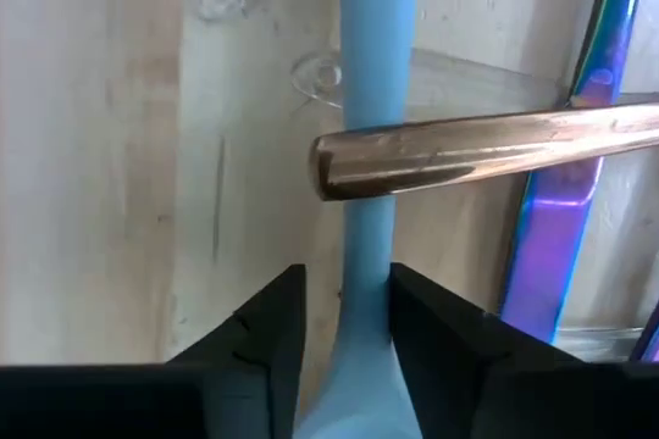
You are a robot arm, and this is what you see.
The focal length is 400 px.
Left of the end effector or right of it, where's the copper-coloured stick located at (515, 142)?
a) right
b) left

a) right

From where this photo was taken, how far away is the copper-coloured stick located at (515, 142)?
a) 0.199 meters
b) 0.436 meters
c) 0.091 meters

c) 0.091 meters

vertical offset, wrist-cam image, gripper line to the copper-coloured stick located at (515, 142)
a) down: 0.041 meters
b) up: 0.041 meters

b) up: 0.041 meters

